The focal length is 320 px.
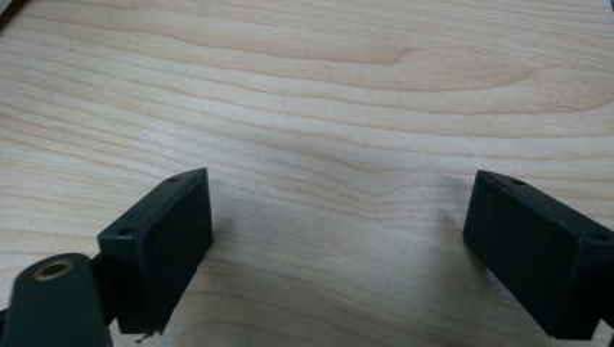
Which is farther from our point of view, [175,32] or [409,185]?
[175,32]

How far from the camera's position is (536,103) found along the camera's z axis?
0.13m

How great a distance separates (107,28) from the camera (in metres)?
0.15

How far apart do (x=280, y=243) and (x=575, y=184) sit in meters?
0.10

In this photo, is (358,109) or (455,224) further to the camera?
(358,109)

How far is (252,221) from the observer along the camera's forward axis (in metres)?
0.10

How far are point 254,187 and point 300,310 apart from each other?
43 mm

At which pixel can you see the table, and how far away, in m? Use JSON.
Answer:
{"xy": [326, 93], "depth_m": 0.129}

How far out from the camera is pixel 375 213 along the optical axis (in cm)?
10.4

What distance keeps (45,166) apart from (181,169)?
5.0 centimetres

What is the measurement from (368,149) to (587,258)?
7.0 cm

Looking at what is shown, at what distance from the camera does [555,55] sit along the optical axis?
0.14 metres

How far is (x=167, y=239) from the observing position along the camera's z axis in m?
0.07

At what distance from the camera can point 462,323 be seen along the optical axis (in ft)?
0.29

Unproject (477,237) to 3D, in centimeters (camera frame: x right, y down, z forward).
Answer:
(4.8, 1.8, 8.9)

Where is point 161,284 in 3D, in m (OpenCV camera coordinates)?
(-0.030, 0.023, 0.065)

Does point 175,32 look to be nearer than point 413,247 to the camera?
No

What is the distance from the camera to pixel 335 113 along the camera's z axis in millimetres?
124
